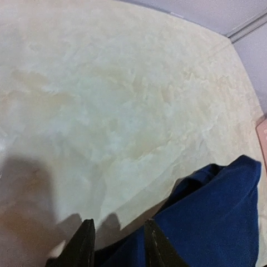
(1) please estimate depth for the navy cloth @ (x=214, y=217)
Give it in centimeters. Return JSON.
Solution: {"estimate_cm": 14.0}
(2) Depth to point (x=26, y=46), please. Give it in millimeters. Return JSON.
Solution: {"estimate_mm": 121}
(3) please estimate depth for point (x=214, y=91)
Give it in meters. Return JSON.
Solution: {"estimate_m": 0.270}
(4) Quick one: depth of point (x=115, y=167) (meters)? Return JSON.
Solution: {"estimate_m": 0.141}
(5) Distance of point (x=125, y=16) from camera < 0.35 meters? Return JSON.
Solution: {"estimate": true}
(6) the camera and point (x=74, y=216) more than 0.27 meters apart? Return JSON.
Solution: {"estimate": false}
